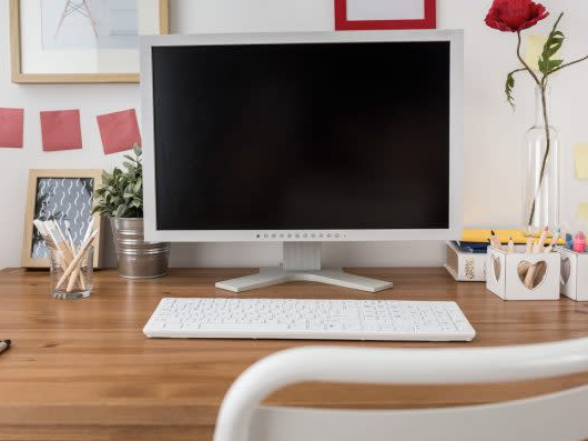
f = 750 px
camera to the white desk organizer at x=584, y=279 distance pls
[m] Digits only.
1.130

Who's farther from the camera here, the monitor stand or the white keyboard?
monitor stand

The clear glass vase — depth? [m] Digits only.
1.285

